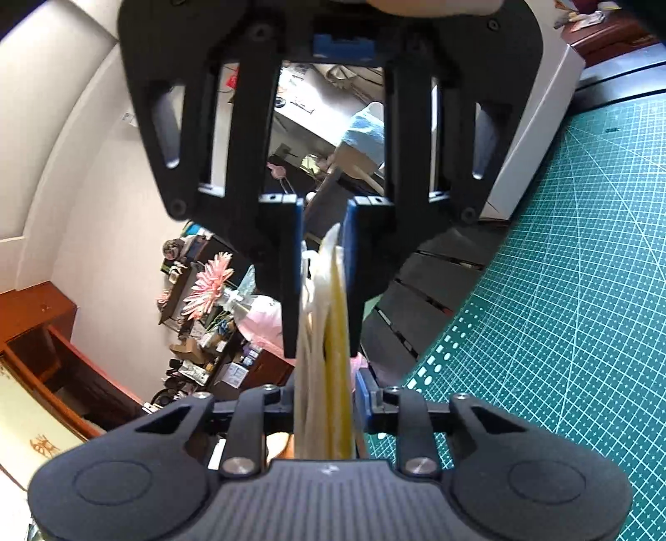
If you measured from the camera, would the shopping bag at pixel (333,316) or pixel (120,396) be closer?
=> the shopping bag at pixel (333,316)
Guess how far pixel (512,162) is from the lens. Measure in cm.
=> 25.0 cm
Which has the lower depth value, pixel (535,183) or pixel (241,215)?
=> pixel (241,215)
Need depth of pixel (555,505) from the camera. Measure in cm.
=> 3.8 cm
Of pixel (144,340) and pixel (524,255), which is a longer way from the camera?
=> pixel (144,340)
